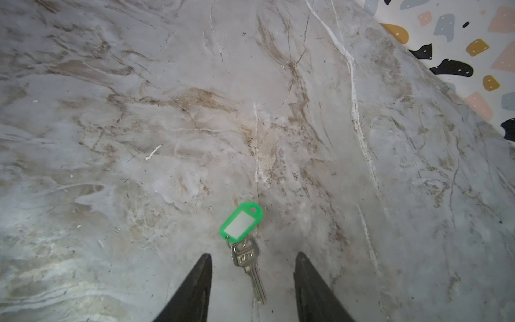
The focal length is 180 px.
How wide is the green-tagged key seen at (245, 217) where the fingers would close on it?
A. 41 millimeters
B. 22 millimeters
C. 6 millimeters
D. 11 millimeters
B.
